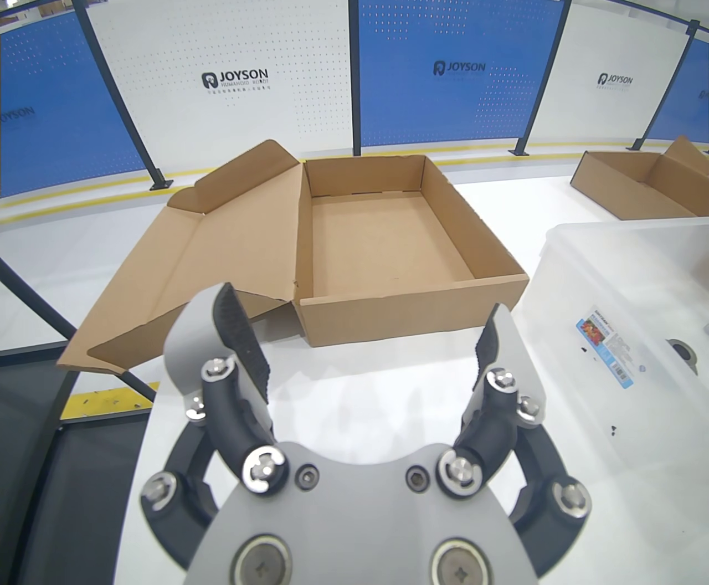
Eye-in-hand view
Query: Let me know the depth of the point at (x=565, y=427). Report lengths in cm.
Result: 21.4 cm
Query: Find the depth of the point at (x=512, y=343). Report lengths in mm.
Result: 95 mm
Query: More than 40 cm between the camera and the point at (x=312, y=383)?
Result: no
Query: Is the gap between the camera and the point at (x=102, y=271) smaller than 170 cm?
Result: yes
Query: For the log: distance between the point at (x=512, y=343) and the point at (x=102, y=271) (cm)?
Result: 166.7 cm
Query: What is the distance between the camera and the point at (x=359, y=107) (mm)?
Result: 1733 mm
